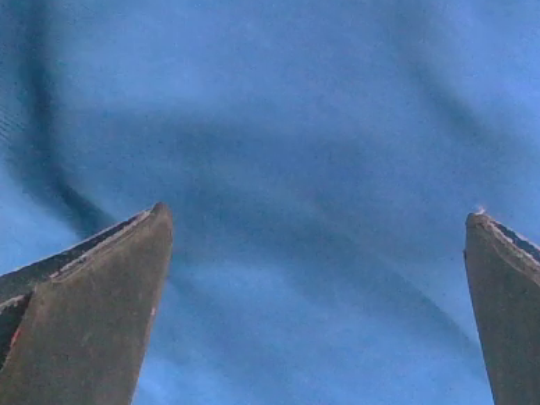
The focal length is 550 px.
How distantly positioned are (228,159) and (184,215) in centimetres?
2.3

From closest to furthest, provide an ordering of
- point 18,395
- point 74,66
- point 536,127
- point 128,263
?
1. point 18,395
2. point 128,263
3. point 74,66
4. point 536,127

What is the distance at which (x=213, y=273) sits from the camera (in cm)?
18.6

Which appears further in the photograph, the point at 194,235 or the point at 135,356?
the point at 194,235

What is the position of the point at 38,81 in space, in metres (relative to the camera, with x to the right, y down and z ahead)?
(-0.065, -0.034, 0.159)

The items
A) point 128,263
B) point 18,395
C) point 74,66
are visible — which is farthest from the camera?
point 74,66

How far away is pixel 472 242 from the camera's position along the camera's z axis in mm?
142

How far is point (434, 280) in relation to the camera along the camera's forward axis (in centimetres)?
19.6

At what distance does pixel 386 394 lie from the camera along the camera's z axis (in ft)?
0.69

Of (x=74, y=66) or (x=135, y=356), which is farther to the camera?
(x=74, y=66)

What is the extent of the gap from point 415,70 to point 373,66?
14 mm

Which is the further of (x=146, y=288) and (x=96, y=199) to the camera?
(x=96, y=199)

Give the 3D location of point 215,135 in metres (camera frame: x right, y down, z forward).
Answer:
(-0.016, -0.021, 0.170)

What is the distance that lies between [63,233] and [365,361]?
4.48 inches

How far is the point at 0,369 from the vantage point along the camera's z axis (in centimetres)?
8.3

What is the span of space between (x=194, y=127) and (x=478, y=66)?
0.09 m

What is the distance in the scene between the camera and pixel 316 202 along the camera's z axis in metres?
0.18

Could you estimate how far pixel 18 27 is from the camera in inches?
6.05

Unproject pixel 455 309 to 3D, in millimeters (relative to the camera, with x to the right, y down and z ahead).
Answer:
(70, 40, 201)

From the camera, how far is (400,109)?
0.564 feet

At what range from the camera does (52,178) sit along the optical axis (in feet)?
0.56

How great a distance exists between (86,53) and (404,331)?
0.14 meters

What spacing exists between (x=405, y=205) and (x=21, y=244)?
12.2 cm
